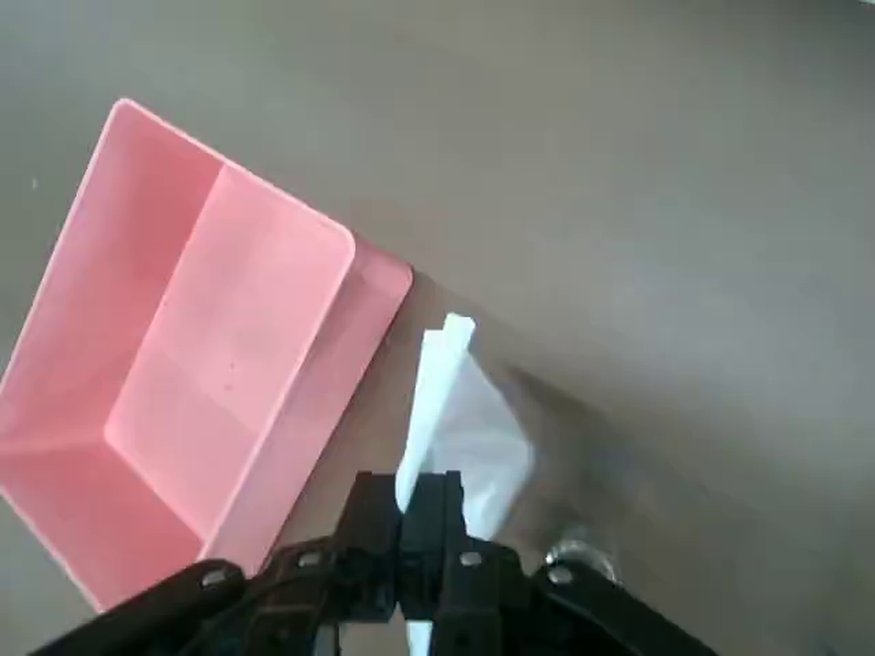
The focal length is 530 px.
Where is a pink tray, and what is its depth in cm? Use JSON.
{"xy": [208, 321], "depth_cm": 46.5}
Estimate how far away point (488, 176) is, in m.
0.37
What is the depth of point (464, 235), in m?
0.38
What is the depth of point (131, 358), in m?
0.49
